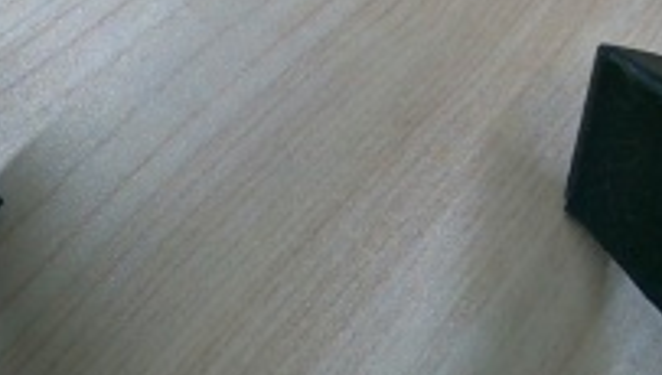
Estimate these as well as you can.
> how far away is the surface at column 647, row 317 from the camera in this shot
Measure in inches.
Around 4.1in.
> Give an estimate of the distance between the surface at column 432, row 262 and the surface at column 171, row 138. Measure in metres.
Around 0.041m.
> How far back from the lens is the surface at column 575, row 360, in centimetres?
Around 10.2cm.
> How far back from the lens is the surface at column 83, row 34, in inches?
Around 4.1in.
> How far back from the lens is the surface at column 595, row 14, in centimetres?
Around 11.8cm.
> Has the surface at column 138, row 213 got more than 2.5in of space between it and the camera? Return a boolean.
True
